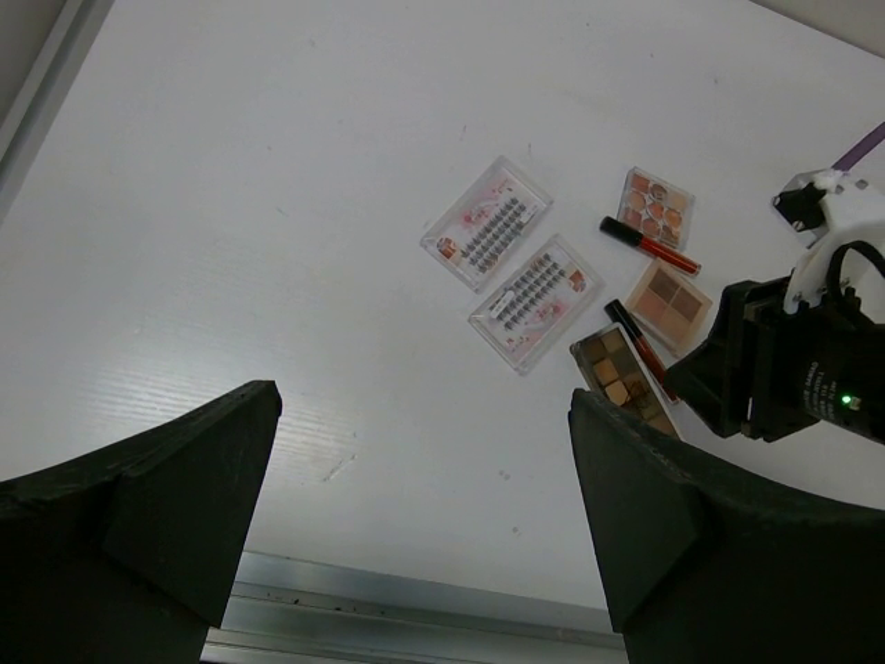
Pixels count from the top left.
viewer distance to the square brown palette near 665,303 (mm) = 492
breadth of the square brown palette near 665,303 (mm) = 69
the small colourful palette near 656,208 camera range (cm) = 52.0
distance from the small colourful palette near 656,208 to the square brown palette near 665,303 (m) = 0.097
